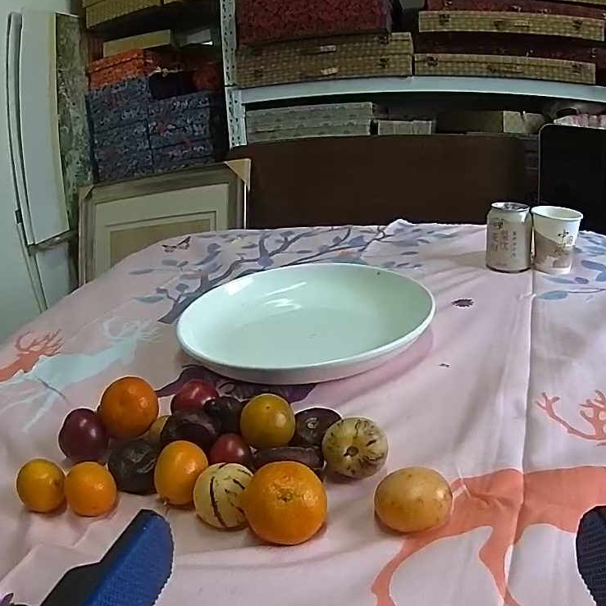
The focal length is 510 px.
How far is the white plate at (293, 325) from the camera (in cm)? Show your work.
True size: about 25.0 cm
Edges: (178, 338), (434, 308)
Apparent size = sqrt((434 - 178)^2 + (338 - 308)^2) = 258 px
Distance from the camera = focal length * true size / apparent size = 510 * 25.0 / 258 = 49.4 cm
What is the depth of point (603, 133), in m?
1.167
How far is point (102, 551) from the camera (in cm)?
26.0
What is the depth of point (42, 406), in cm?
40.1
